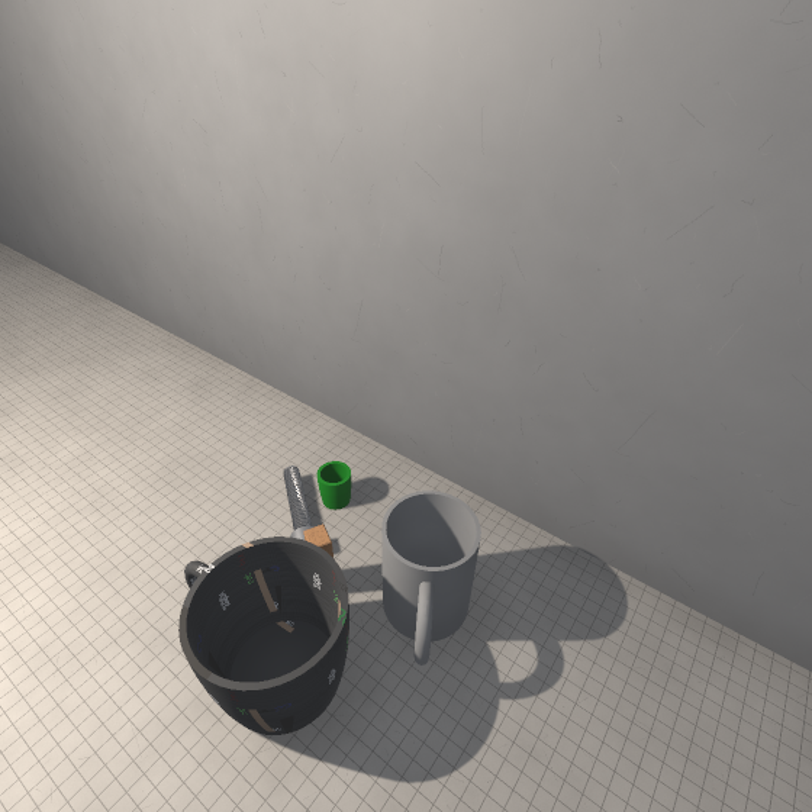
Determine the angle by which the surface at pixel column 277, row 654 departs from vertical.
90°

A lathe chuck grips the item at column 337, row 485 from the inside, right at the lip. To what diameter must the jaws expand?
25 mm

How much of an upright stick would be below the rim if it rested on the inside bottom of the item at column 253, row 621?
86 mm

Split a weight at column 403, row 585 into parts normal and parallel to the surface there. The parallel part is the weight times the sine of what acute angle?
90°

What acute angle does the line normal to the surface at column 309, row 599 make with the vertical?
82°

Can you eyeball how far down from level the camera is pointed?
39°

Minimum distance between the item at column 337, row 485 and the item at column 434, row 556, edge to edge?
83 mm

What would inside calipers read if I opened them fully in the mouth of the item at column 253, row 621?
92 mm

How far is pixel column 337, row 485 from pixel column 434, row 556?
105 mm

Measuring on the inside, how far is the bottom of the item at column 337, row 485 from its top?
33 mm

